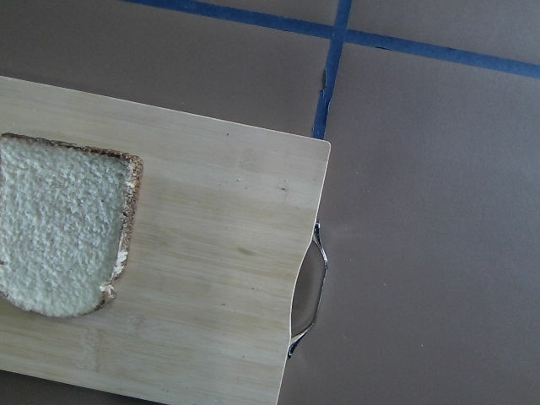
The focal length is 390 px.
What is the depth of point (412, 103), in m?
0.321
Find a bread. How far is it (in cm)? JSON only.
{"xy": [68, 194], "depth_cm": 31.7}
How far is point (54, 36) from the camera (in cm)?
32.0
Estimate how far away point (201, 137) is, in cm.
31.6
